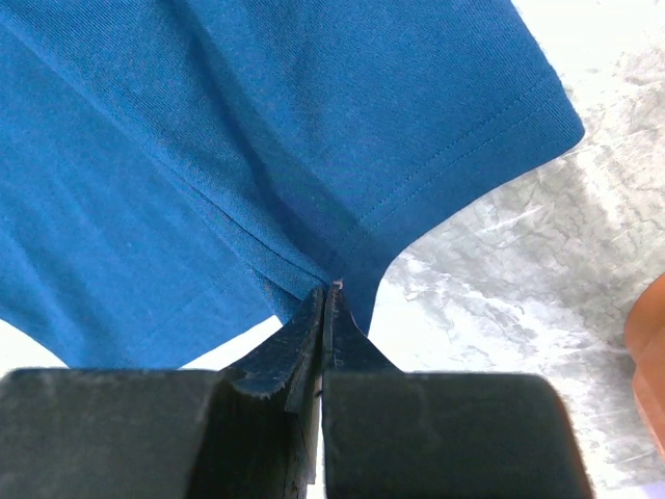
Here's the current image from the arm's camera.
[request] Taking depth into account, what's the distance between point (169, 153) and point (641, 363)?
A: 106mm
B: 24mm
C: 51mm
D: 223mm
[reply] D: 223mm
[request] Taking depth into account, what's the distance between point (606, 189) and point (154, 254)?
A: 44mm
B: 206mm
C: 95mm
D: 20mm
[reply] B: 206mm
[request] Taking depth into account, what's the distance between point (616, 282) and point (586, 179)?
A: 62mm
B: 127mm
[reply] A: 62mm
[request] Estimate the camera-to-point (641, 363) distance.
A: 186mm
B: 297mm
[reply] A: 186mm
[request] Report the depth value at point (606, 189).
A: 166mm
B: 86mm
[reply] A: 166mm
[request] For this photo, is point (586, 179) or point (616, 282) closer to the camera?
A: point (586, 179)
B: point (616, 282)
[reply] A: point (586, 179)
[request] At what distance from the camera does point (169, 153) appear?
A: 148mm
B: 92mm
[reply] A: 148mm
